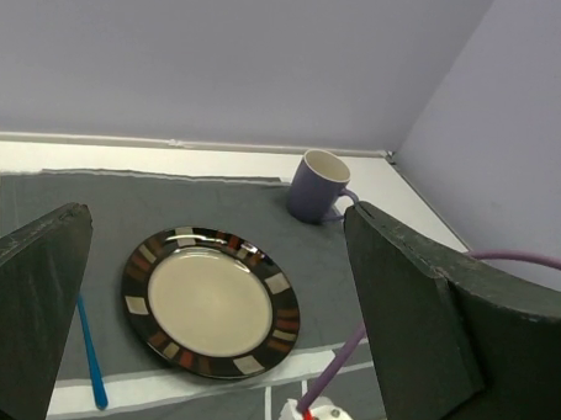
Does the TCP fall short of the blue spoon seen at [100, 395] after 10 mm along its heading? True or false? True.
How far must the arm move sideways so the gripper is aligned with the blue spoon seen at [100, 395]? 12.5 cm to the left.
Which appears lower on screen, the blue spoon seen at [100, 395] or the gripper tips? The blue spoon seen at [100, 395].
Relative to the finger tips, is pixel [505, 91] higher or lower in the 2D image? Higher.
